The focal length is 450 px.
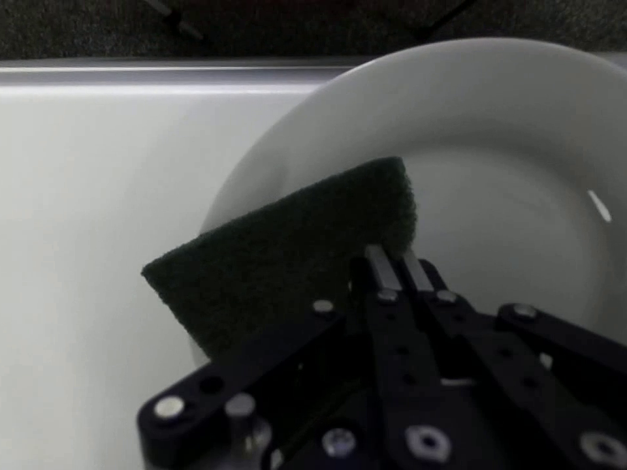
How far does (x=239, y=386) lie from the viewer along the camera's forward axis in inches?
3.61

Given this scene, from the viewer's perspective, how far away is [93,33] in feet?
3.220

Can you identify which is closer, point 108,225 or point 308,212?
point 308,212

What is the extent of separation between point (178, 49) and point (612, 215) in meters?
0.996

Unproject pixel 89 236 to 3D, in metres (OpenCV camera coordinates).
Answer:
(-0.110, 0.001, 0.213)

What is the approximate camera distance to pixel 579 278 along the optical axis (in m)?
0.216

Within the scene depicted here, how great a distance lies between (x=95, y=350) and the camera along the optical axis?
0.237m

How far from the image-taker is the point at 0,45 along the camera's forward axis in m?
0.985

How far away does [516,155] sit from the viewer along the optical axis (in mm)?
198

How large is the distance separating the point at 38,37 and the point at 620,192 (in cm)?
117.1

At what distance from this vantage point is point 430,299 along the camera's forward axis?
131 millimetres

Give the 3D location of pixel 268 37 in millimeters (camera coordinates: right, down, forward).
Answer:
(-102, -442, 993)

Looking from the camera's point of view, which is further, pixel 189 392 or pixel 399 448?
pixel 189 392

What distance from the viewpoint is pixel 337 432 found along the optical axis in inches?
3.19

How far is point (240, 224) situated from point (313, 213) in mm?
28

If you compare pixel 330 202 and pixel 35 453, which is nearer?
pixel 330 202

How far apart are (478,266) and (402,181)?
2.76 inches

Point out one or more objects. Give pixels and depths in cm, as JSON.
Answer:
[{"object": "towel", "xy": [280, 255], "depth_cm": 16.8}, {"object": "plate", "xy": [516, 222], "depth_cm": 20.9}]
